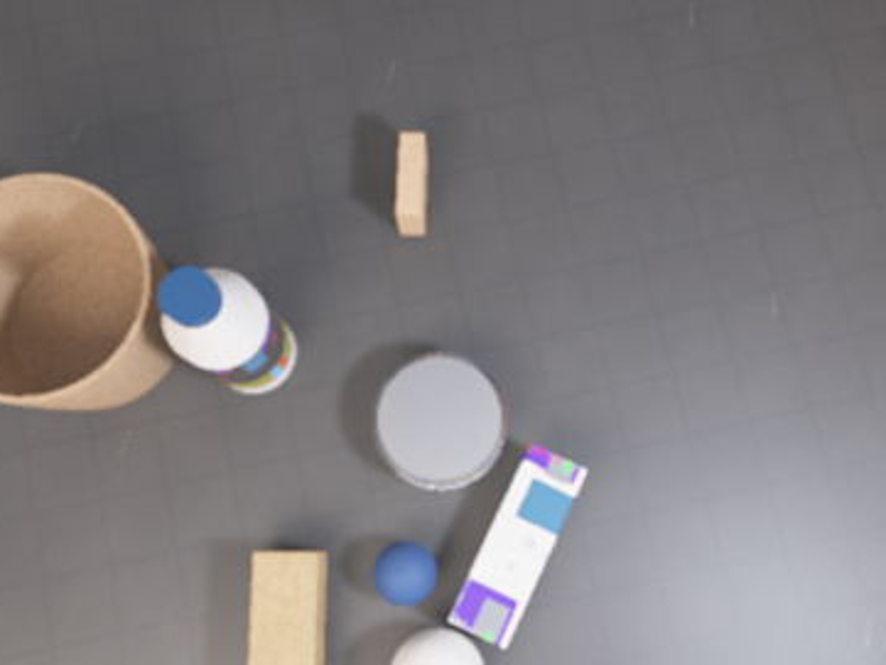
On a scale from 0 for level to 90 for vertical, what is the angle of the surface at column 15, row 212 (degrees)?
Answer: 85
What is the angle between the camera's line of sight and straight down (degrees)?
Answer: 12
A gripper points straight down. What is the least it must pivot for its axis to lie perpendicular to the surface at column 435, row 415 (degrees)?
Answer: 0
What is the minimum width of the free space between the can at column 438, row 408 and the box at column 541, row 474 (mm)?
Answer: 16
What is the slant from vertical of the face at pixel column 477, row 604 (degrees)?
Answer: 89
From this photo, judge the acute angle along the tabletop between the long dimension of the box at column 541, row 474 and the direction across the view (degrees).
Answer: 64
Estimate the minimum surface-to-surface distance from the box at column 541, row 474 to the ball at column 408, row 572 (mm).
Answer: 17
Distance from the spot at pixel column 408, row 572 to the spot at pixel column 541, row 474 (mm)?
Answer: 100
